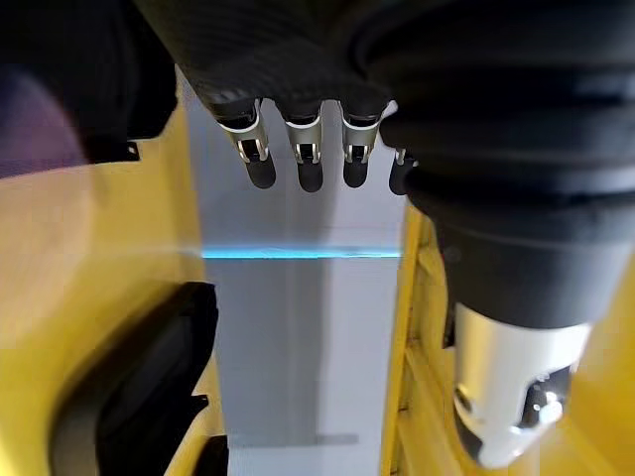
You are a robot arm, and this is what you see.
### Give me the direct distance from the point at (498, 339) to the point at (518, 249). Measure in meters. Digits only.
0.020

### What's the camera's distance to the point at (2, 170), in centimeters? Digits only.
13.6

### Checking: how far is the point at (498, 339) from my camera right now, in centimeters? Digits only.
6.4

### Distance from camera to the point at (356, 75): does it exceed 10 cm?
no

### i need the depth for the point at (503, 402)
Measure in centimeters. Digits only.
6.8

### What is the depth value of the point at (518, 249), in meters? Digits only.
0.056

